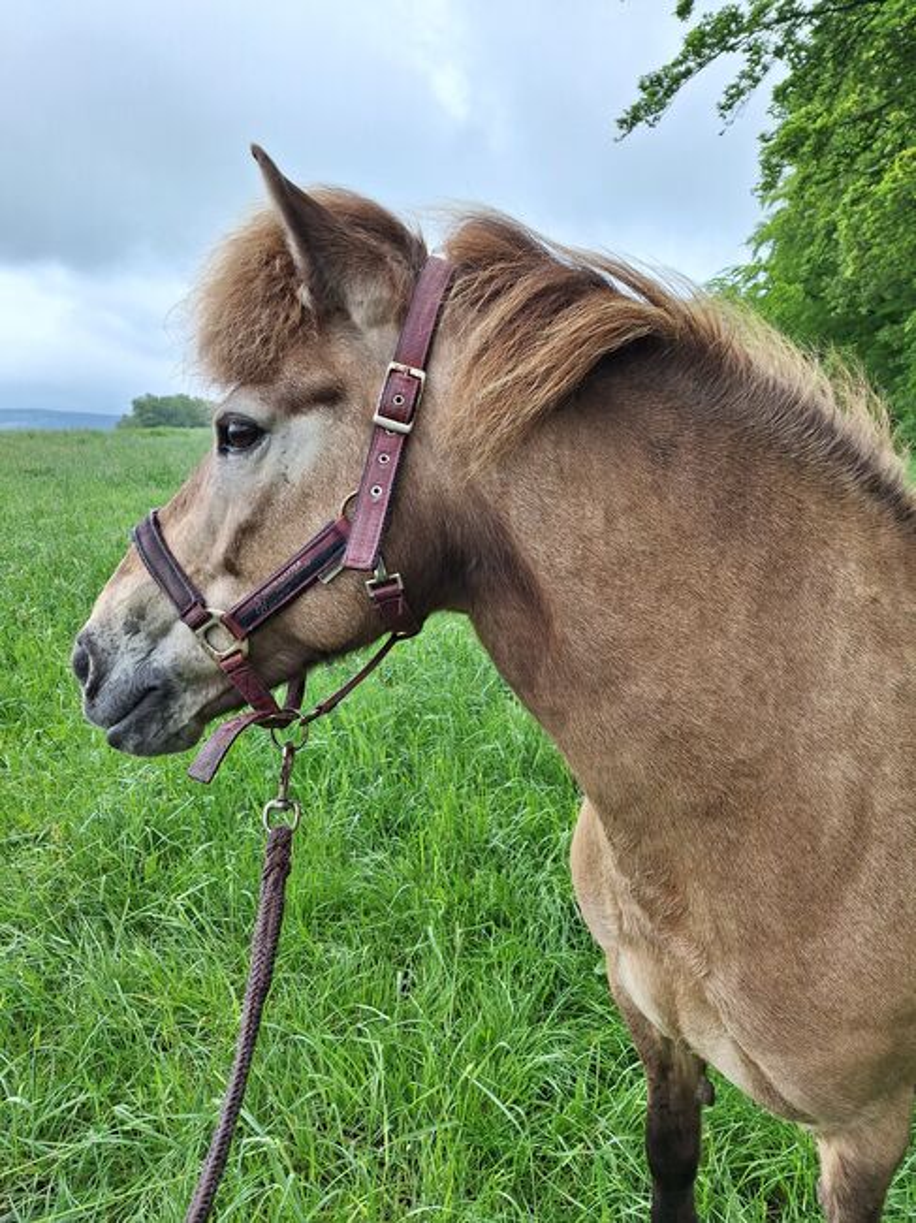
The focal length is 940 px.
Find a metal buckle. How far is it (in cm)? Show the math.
Pixel: (416, 403)
Opposite edges: (390, 431), (410, 365)
Span in the image = √((410 - 390)² + (431 - 365)²) = 69 px
Actual span ≈ 5.4 cm
Depth = focal length × actual span / span in the image = 940 × 5.4 / 69 = 73.6 cm
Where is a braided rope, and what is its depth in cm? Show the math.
Pixel: (249, 1016)
Opposite edges: (204, 1220), (286, 828)
Span in the image = √((286 - 204)² + (1220 - 828)²) = 400 px
Actual span ≈ 35.8 cm
Depth = focal length × actual span / span in the image = 940 × 35.8 / 400 = 84.1 cm
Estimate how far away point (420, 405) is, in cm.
74.9
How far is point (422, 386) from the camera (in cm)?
74.3
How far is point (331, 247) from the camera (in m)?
0.750
